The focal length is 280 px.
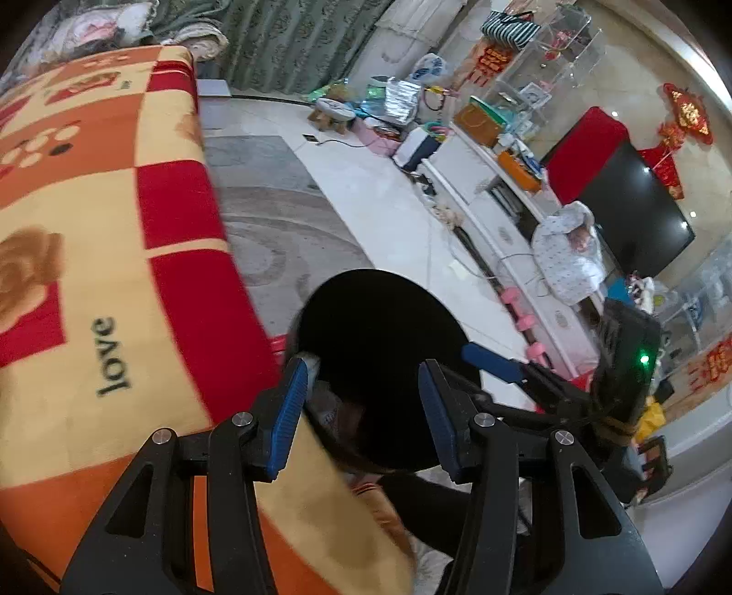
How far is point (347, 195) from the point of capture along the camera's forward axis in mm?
1222

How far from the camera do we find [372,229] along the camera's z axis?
1157 mm

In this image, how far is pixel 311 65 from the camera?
1569 mm

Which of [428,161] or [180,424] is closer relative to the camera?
[180,424]

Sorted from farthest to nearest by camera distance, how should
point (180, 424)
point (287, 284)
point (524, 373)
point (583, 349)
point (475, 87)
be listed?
point (475, 87) > point (583, 349) > point (287, 284) > point (524, 373) > point (180, 424)

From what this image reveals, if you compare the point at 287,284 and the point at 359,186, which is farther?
the point at 359,186

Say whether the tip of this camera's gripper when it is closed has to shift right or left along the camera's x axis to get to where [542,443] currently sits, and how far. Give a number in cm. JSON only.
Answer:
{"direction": "right", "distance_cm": 5.4}

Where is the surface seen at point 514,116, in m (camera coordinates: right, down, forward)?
(0.924, -1.111, 1.264)

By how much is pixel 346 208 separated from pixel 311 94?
1.257m

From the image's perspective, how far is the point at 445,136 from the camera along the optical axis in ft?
4.905

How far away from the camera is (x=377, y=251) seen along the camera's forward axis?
3.592 feet

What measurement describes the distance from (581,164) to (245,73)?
2.221 meters

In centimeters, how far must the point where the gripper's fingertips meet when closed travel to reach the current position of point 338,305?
16.0

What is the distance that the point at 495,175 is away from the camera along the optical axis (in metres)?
1.283

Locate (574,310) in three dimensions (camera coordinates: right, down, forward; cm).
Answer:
(107.7, 5.7, 113.5)

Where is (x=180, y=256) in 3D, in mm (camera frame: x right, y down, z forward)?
(-138, -32, 180)

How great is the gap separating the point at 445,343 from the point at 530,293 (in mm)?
1254

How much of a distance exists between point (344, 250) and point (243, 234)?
1.181 ft

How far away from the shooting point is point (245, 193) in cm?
92.9

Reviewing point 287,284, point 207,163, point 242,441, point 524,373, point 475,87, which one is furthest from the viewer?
point 475,87

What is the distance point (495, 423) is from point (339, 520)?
133mm

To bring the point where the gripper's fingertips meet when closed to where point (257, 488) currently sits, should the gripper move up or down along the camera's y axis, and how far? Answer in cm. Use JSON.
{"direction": "down", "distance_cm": 7.3}

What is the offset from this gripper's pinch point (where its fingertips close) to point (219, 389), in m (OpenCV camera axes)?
(-0.086, 0.020, 0.019)

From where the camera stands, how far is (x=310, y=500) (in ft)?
0.449

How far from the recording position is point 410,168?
5.470 ft

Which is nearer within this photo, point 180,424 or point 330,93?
point 180,424

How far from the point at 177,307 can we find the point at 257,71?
2104mm
